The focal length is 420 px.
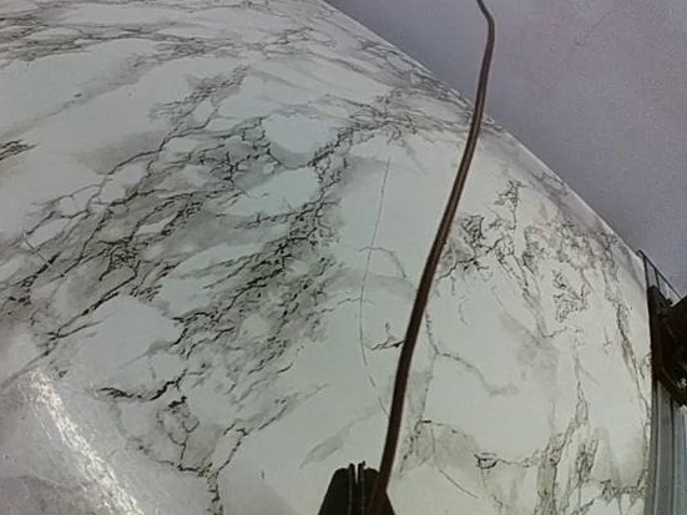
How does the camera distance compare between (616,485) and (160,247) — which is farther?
(616,485)

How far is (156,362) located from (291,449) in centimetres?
5.6

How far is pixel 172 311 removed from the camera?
150mm

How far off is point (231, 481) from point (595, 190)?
0.629 meters

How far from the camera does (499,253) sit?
11.55 inches

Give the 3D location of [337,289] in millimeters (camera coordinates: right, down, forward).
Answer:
(-3, 15, 197)

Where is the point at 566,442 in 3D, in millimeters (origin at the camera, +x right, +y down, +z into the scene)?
(123, 102, 195)

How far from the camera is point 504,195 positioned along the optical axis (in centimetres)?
37.6

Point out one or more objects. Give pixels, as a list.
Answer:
- cable (439, 243)

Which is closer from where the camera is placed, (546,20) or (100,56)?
(100,56)

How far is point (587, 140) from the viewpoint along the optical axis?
0.537 m

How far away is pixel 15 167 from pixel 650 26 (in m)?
0.697

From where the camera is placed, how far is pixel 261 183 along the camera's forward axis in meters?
0.224

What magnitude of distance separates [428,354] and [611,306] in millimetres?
255

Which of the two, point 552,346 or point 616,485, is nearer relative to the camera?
point 616,485

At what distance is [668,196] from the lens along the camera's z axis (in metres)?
0.491

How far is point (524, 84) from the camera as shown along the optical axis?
1.841ft

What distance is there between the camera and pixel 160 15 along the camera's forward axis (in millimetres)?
326
